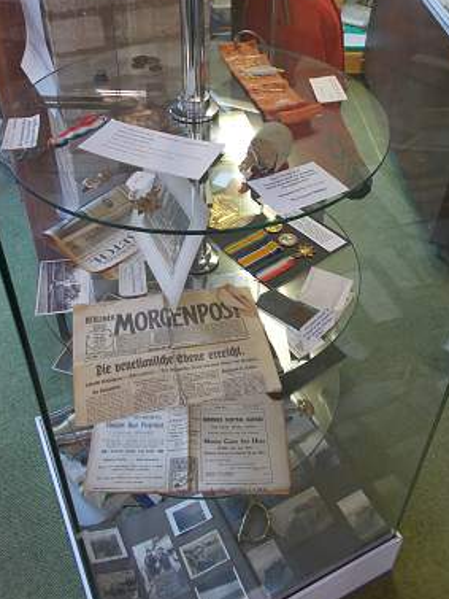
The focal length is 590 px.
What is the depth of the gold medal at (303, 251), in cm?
111.1
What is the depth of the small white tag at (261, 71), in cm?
105.6
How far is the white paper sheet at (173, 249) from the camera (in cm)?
93.5
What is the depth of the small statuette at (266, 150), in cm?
81.2
